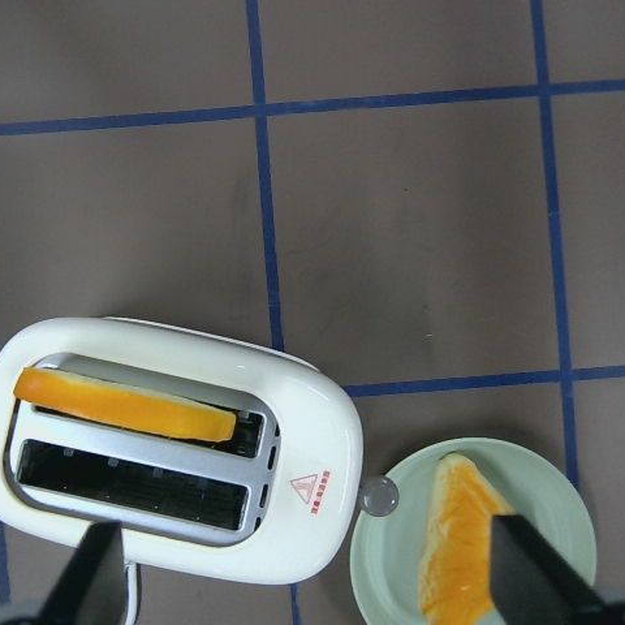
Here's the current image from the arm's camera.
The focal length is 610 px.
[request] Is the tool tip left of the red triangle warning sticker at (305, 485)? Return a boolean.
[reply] True
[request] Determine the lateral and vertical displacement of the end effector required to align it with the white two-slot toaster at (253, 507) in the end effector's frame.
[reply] 1.5 cm left, 7.3 cm down
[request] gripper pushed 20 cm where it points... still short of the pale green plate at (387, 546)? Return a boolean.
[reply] True
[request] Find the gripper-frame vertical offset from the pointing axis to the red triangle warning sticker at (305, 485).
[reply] 5.9 cm down
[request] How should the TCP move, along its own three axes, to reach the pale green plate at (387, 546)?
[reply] 9.5 cm right, 17.4 cm down, 32.8 cm forward
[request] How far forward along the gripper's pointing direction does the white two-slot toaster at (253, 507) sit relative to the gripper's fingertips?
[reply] 17.8 cm
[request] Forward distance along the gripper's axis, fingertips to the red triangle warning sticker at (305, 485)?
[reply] 17.5 cm
